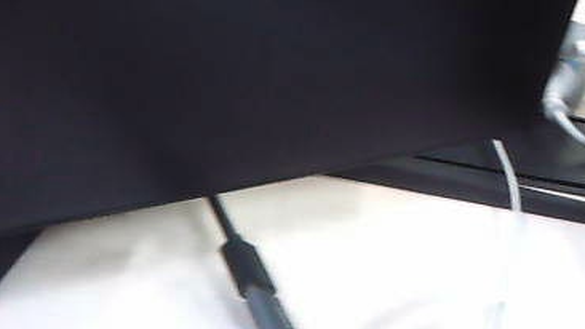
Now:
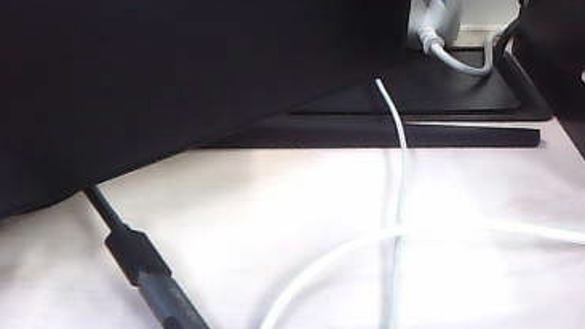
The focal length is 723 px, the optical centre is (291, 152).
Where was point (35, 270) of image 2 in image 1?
[148, 262]
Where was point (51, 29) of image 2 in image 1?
[222, 41]
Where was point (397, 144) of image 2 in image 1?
[509, 206]
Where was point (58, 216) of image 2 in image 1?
[173, 215]
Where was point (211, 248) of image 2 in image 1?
[314, 274]
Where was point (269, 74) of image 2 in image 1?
[403, 116]
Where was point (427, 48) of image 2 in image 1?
[549, 114]
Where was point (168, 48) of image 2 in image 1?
[319, 76]
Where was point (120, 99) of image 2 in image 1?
[264, 117]
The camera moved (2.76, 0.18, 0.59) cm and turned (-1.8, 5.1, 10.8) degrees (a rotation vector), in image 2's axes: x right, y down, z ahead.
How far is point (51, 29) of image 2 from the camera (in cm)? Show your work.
Same point in image 1: (222, 41)
Lens distortion: small
Without the rotation = (222, 41) rotated by (1.8, -5.1, -10.8) degrees = (134, 37)
Parallax in x = 134 − 51 = 83 px
Pixels from centre = 134 − 291 = -157 px
Depth = (focal length × move right − pixels from centre × move ahead) / parallax = (723 × 2.76 − (-157) × 0.59) / 83 = (1995.48 − (-92.63)) / 83 = 2088.11 / 83 = 25.2 cm
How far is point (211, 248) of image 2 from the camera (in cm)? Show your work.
Same point in image 1: (314, 274)
Lens distortion: small
Without the rotation = (314, 274) rotated by (1.8, -5.1, -10.8) degrees = (270, 250)
Parallax in x = 270 − 211 = 59 px
Pixels from centre = 270 − 291 = -21 px
Depth = (focal length × move right − pixels from centre × move ahead) / parallax = (723 × 2.76 − (-21) × 0.59) / 59 = (1995.48 − (-12.39)) / 59 = 2007.87 / 59 = 34.0 cm
